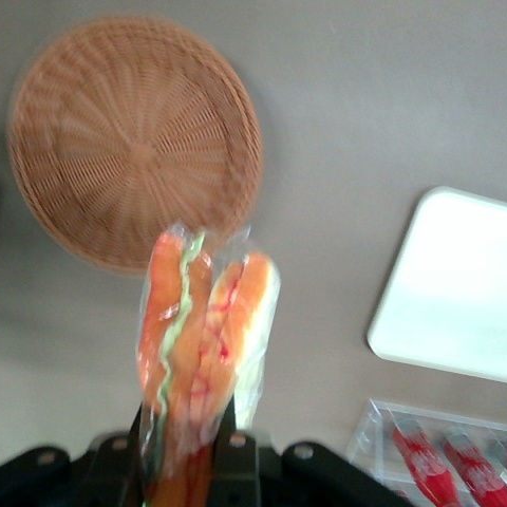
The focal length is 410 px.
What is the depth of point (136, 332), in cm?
61.2
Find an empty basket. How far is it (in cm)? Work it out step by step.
Position in the image: (133, 138)
Edge pixels: (18, 187), (246, 92)
Span in pixels = √((246 - 18)² + (187 - 92)²) = 247 px
Actual span ≈ 29.1 cm
Distance = focal length × actual span / span in pixels = 410 × 29.1 / 247 = 48.3 cm
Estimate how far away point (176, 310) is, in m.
0.158
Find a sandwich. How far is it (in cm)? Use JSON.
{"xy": [204, 350], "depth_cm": 14.8}
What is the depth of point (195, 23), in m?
0.479
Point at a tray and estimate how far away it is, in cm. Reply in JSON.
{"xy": [479, 290], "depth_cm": 61.0}
